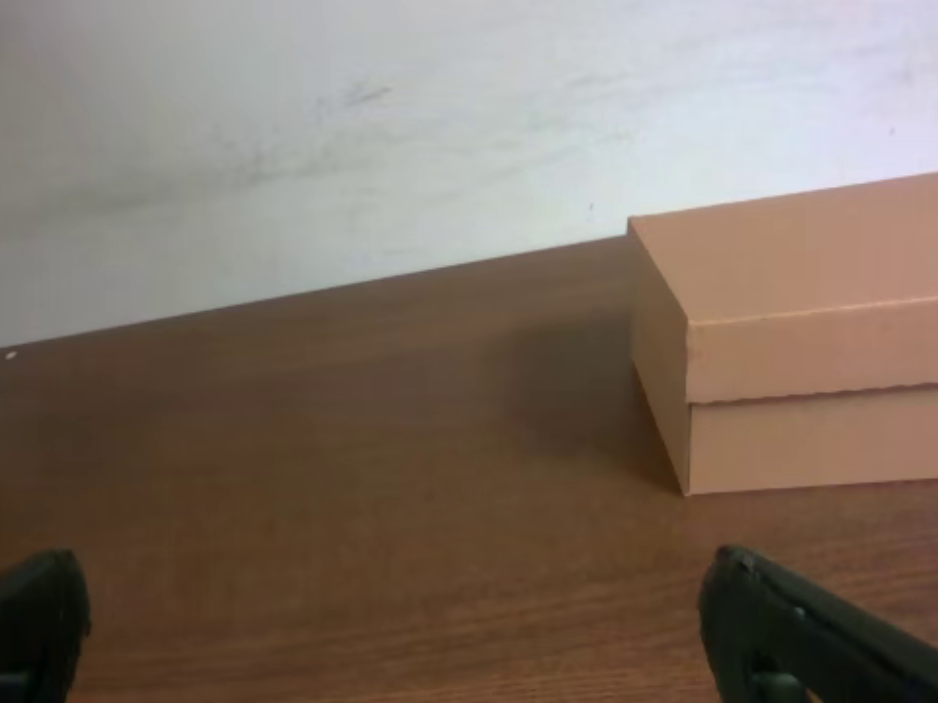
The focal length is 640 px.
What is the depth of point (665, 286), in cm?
29.8
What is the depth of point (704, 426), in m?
0.293
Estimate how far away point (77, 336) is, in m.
0.665
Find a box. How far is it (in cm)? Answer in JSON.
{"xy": [831, 303], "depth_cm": 25.5}
